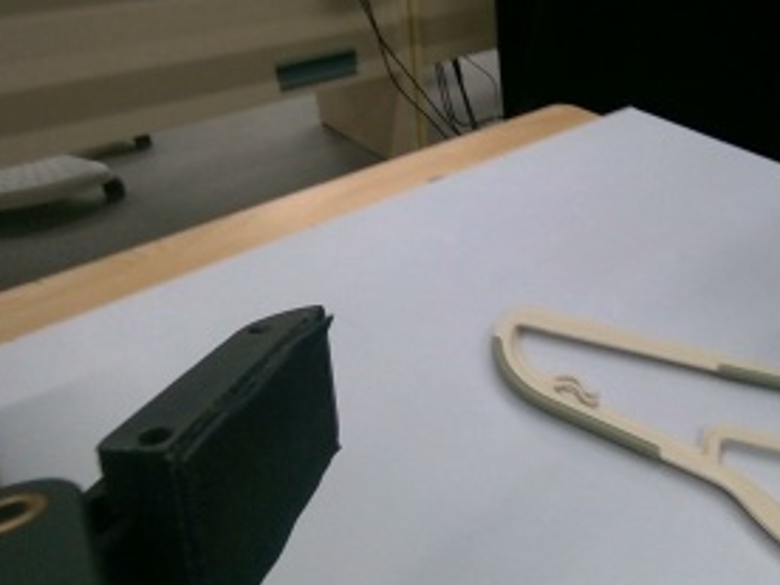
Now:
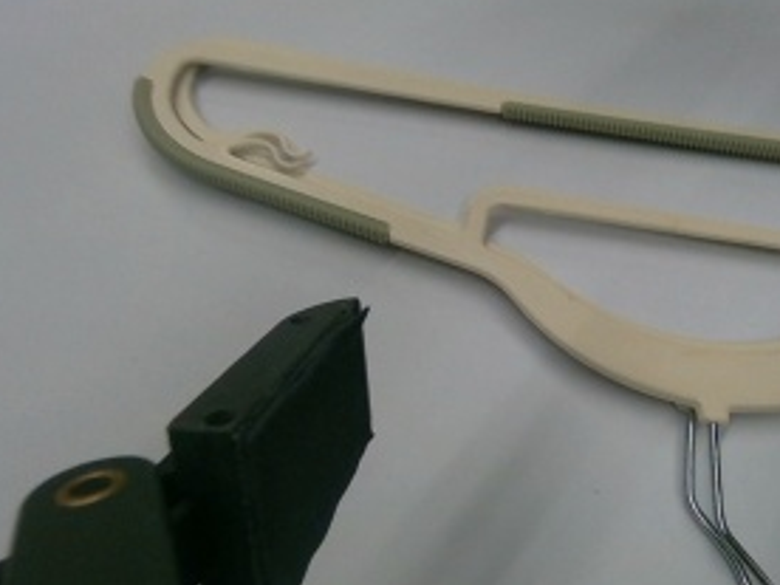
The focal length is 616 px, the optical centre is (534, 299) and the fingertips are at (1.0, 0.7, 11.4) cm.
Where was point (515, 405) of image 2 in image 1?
[751, 578]
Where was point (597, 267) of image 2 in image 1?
out of view
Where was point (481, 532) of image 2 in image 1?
out of view
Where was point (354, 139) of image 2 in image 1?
[624, 384]
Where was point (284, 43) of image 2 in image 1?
[569, 313]
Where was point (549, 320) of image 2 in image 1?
[769, 521]
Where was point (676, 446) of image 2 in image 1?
out of view
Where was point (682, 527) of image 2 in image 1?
out of view
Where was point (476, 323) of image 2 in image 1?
[718, 521]
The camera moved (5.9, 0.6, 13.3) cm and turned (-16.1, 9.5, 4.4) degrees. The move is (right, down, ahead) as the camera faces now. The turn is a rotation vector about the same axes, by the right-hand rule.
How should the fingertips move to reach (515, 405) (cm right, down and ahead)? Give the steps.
Match in image 1: (751, 578)
Lens distortion: small
Corrected for the turn = (751, 578) rotated by (16.1, -9.5, -4.4) degrees = (641, 370)
Disparity in x = 641 - 515 = 126 px
Pixels from centre = 641 - 534 = 107 px
Depth = (focal length * move right - pixels from centre * move ahead) / disparity = (616 * 5.9 - 107 * 13.3) / 126 = (3634.4 - 1423.1) / 126 = 2211.3 / 126 = 17.6 cm
Right of the camera = (x - centre x) * depth / focal length = (515 - 534) * 17.6 / 616 = -0.5 cm
Down from the camera = (y - centre y) * depth / focal length = (405 - 299) * 17.6 / 616 = 3.0 cm
Offset = (right, down, depth) - fingertips = (-0.5, 3.0, 17.6) - (1.0, 0.7, 11.4) = (-1.5, 2.3, 6.2) cm
Between the fingers? no
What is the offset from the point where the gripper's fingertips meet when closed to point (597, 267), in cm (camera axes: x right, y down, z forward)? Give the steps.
Match in image 1: out of view, so can't triangulate
Estimated depth: about 20.4 cm
Right of the camera = (x - centre x) * depth / focal length = (597 - 534) * 20.4 / 616 = 2.1 cm
Down from the camera = (y - centre y) * depth / focal length = (267 - 299) * 20.4 / 616 = -1.1 cm
Offset = (right, down, depth) - fingertips = (2.1, -1.1, 20.4) - (1.0, 0.7, 11.4) = (1.1, -1.8, 9.0) cm
Between the fingers? no
